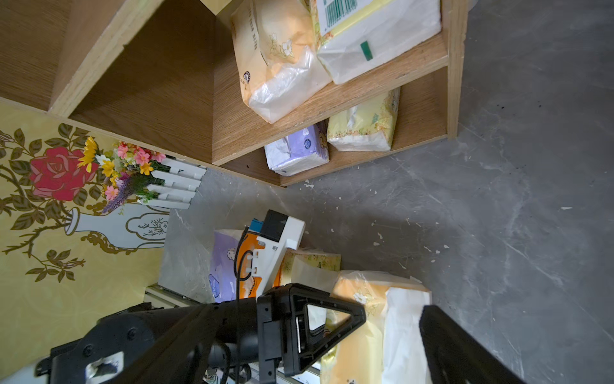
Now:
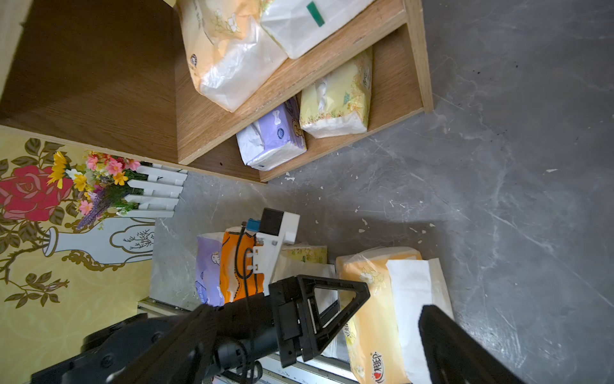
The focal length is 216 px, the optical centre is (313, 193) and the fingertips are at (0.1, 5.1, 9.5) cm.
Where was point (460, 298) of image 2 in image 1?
[469, 319]
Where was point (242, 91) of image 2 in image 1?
[285, 107]
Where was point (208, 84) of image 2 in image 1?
[257, 99]
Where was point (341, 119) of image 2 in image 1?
[367, 137]
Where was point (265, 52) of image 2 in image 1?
[314, 77]
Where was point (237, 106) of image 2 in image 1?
[277, 118]
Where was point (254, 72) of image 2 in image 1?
[300, 92]
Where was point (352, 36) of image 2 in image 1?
[395, 72]
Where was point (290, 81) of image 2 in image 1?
[331, 103]
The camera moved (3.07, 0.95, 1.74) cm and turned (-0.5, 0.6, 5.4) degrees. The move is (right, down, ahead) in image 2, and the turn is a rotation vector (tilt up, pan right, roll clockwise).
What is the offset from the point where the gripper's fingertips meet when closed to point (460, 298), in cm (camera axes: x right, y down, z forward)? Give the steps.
Match in image 1: (469, 319)
Lens distortion: small, but non-square pixels can throw off triangulation
Estimated depth ≈ 26.1 cm
Right of the camera ≈ 17.8 cm
Down from the camera ≈ 11.9 cm
From the fingertips = (right, down, depth) - fingertips = (17.8, 11.9, 26.1) - (0.1, 5.1, 9.5) = (17.7, 6.8, 16.6) cm
Would closing now pinch that exact spot? no
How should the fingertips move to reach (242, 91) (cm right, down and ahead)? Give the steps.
Match in image 1: (285, 107)
Lens distortion: small
Corrected for the turn = (285, 107) rotated by (0.5, -0.6, -5.4) degrees = (274, 108)
Parallax in x = 274 - 242 = 32 px
Pixels from centre = 274 - 313 = -39 px
Depth = (focal length * move right - pixels from centre * move ahead) / parallax = (216 * 3.07 - (-39) * 1.74) / 32 = (663.12 - (-67.86)) / 32 = 730.98 / 32 = 22.8 cm
Right of the camera ≈ -7.5 cm
Down from the camera ≈ -10.1 cm
From the fingertips = (right, down, depth) - fingertips = (-7.5, -10.1, 22.8) - (0.1, 5.1, 9.5) = (-7.6, -15.2, 13.3) cm
Would closing now pinch that exact spot? no
